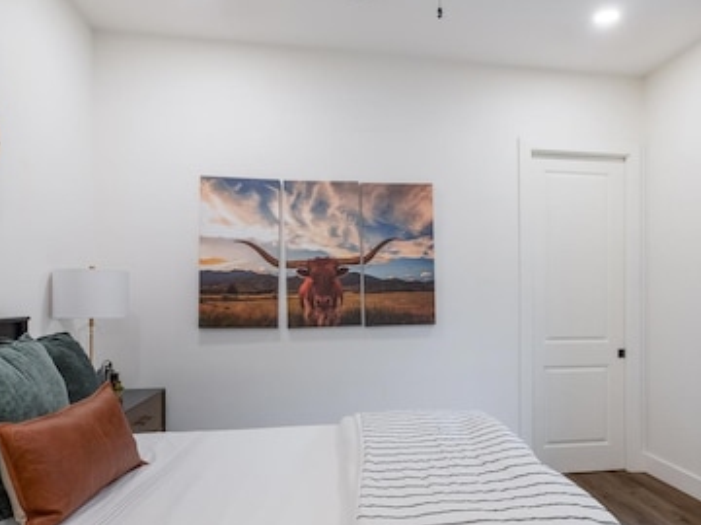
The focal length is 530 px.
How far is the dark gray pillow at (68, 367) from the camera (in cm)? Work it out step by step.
Endpoints: (55, 332), (88, 396)
Actual span: about 27.8 cm
Span in the image = sqrt((88 - 55)^2 + (396 - 332)^2) = 72 px
Distance = focal length * actual span / span in the image = 530 * 27.8 / 72 = 204.6 cm
